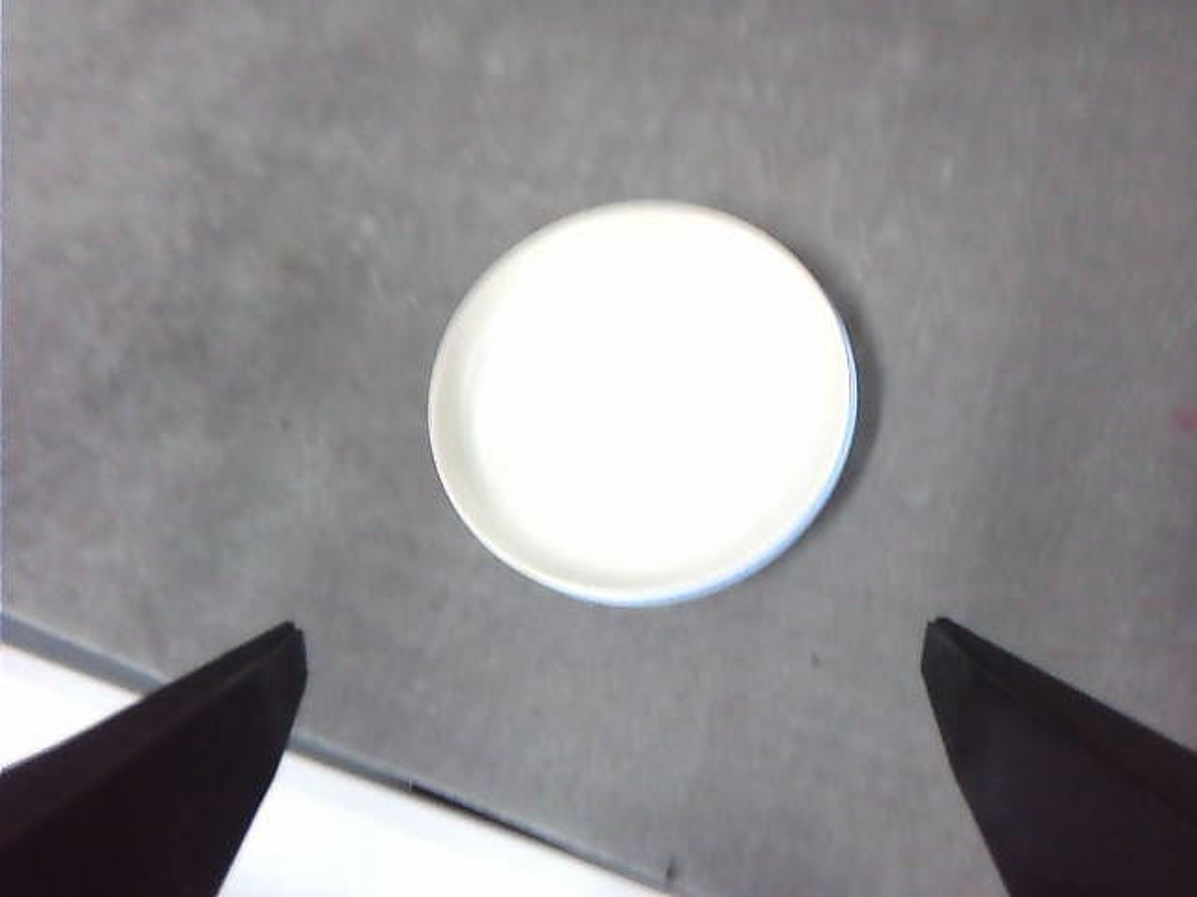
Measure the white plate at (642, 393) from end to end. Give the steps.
Actual size ~ 20.2 cm
Edges: (458, 513), (822, 295)
Size in the image = sqrt((822 - 458)**2 + (513 - 295)**2) = 424 px
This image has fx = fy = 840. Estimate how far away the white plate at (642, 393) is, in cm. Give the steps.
Depth = focal length * actual size / size in the image = 840 * 20.2 / 424 = 40.0 cm
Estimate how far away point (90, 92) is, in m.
0.644
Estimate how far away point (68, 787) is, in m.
0.079
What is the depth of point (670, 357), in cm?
43.0
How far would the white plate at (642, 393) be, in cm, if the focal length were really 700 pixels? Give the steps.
Depth = focal length * actual size / size in the image = 700 * 20.2 / 424 = 33.3 cm
